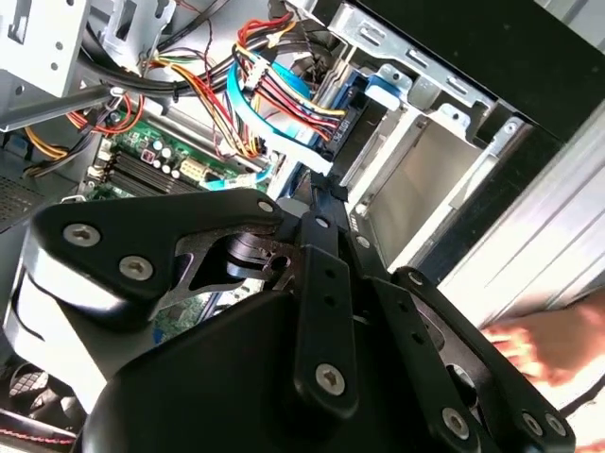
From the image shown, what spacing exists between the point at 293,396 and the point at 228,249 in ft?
0.18

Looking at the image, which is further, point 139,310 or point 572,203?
point 572,203

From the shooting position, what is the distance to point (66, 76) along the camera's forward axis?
17.6 cm

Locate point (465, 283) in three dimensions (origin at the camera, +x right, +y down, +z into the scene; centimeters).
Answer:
(18.4, 6.6, 41.7)

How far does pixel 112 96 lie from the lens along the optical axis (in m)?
0.30

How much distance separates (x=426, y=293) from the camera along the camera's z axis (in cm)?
11.6

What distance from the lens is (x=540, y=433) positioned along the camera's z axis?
3.12 inches

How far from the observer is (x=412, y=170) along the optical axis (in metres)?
0.31

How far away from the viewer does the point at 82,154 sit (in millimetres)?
352

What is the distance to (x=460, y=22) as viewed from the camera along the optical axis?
150mm

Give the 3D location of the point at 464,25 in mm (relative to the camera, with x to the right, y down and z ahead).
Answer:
(67, -81, 151)

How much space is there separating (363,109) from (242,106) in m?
0.06

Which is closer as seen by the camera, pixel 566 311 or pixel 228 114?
pixel 228 114

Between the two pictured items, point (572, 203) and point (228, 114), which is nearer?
point (228, 114)

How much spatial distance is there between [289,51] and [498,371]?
0.23m

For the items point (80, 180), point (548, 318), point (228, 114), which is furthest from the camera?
point (548, 318)

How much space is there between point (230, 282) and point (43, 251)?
0.05 m

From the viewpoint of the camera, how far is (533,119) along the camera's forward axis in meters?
0.17

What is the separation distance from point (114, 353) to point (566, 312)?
0.47 m

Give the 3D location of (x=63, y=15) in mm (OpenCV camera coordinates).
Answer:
(-105, -93, 164)

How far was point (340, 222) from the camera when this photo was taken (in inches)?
5.53

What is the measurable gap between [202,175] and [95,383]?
297 millimetres

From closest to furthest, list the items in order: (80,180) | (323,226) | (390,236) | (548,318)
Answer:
1. (323,226)
2. (390,236)
3. (80,180)
4. (548,318)
